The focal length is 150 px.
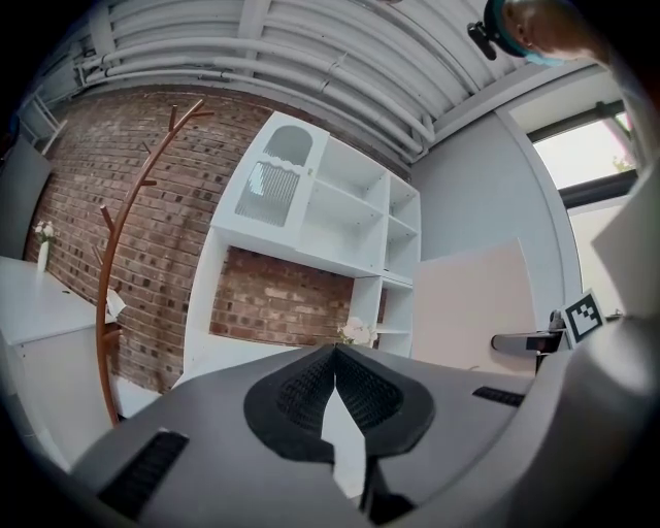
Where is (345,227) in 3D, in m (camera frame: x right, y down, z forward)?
(0.084, -0.230, 0.917)

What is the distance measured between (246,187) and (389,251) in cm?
90.9

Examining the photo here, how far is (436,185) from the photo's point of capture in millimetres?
1120

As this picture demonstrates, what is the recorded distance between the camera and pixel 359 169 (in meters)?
0.832

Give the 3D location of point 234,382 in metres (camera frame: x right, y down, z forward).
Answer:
(-0.044, 0.053, 0.054)

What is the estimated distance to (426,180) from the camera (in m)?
1.228

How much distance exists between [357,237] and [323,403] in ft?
2.933

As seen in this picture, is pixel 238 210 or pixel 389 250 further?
pixel 389 250

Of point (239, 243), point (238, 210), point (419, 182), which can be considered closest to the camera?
point (238, 210)

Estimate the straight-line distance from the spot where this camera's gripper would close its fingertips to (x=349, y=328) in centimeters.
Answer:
53.1

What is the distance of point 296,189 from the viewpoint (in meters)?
0.551

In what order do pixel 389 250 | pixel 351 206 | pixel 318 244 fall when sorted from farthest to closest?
1. pixel 389 250
2. pixel 318 244
3. pixel 351 206

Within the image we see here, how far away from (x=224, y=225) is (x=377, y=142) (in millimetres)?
1583

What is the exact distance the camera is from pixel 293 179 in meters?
0.554

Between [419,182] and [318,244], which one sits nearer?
[318,244]

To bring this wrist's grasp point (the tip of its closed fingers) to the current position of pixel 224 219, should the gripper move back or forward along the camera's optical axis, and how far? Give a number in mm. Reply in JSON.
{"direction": "forward", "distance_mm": 325}

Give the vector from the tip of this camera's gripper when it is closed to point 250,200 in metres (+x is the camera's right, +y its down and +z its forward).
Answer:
(-0.292, -0.280, 0.372)

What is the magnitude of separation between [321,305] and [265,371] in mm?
830

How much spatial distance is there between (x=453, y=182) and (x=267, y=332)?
1.660 metres

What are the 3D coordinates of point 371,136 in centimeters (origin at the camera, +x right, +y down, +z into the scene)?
(37.9, -123.6, 121.7)

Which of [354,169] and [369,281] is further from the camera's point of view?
[354,169]

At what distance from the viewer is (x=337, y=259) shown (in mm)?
607

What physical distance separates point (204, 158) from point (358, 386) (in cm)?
119.8

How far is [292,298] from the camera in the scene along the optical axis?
2.665 feet

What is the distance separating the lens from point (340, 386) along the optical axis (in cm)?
9.7

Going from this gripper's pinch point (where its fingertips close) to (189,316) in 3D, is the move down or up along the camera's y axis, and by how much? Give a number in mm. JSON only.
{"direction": "down", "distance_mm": 102}

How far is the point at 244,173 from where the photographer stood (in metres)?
0.474
